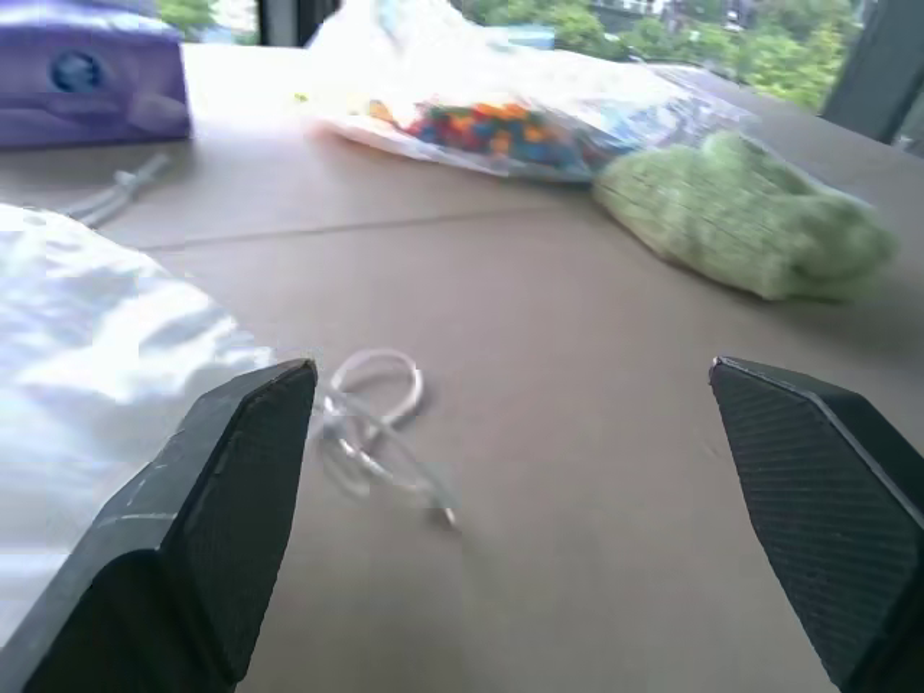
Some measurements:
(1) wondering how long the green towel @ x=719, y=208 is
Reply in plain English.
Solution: The maximum extent of the green towel @ x=719, y=208 is roughly 14.8 cm.
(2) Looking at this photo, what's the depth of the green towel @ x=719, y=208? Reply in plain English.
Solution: The depth of the green towel @ x=719, y=208 is 29.4 cm.
